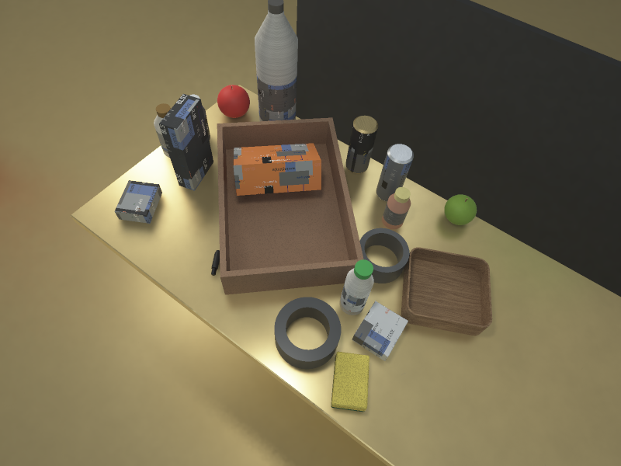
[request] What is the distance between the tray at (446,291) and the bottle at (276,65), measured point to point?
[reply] 56.4cm
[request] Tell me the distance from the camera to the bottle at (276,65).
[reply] 86.8cm
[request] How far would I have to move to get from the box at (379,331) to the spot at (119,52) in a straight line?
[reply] 212.9cm
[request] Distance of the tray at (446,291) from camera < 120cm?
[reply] yep
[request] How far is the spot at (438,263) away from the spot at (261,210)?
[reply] 38.4cm
